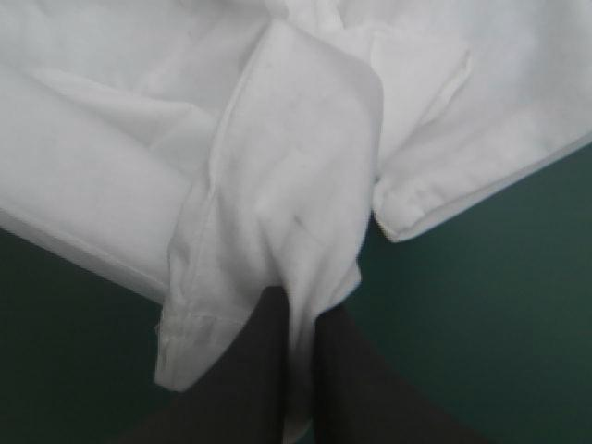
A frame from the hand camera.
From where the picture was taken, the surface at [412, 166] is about 201 mm away.
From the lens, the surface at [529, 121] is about 202 mm away.
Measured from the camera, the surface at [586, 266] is 205 mm away.
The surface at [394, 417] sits 65 mm from the camera.
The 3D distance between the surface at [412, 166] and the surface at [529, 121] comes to 55 mm.
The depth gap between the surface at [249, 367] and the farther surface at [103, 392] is 153 mm.
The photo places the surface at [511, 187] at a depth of 206 mm.
